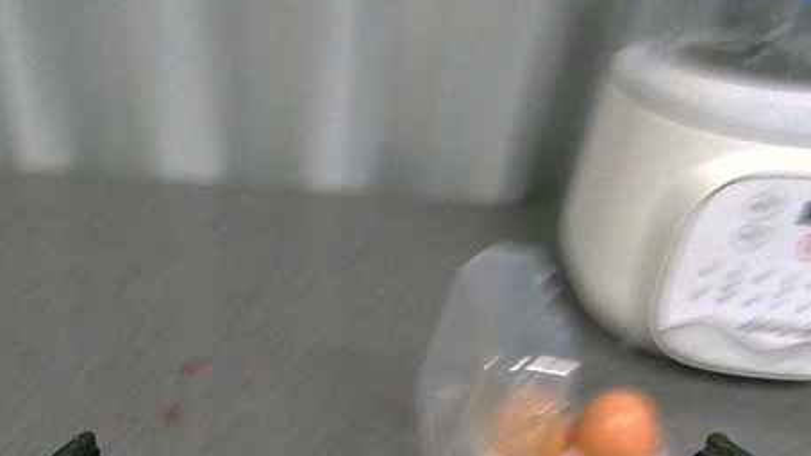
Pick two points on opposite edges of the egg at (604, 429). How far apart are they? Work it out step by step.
Actual span ≈ 4.2 cm
Endpoints: (573, 437), (656, 418)
Span in pixels = √((656 - 573)² + (437 - 418)²) = 85 px
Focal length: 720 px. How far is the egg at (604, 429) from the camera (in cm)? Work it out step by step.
Depth = focal length · actual span / span in pixels = 720 · 4.2 / 85 = 35.6 cm
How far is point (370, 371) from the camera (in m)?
0.460
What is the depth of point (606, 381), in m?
0.464
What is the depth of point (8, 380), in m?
0.432
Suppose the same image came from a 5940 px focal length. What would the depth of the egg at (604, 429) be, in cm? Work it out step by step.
Depth = focal length · actual span / span in pixels = 5940 · 4.2 / 85 = 293.5 cm
